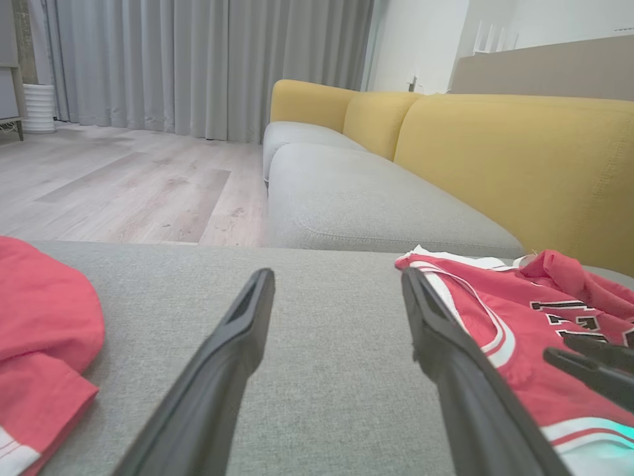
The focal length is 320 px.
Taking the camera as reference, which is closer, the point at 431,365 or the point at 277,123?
the point at 431,365

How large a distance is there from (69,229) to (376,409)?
1361 mm

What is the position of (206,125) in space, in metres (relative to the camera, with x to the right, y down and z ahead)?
(-1.113, -1.131, 3.371)

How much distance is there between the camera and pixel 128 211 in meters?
1.413

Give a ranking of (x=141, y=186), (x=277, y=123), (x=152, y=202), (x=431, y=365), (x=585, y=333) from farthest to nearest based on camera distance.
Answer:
(x=277, y=123), (x=141, y=186), (x=152, y=202), (x=585, y=333), (x=431, y=365)

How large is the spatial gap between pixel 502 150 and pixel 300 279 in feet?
2.666

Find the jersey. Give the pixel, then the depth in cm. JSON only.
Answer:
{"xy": [494, 311], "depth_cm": 31.1}

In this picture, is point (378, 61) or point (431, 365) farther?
point (378, 61)

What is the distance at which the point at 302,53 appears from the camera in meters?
3.267

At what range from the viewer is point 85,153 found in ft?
7.263

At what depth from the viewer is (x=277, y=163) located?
125.8cm

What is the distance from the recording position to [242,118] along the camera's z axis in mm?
3418

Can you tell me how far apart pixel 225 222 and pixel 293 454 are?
133.9cm

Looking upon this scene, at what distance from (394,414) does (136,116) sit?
12.517 ft

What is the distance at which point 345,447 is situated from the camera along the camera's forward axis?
0.588ft

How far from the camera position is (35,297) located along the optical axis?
234 mm

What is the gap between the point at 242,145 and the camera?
10.881 ft

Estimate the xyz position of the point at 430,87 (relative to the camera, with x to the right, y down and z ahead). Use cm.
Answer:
(68.8, -91.2, 194.9)

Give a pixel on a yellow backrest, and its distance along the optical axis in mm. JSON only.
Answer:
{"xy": [547, 158], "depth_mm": 734}
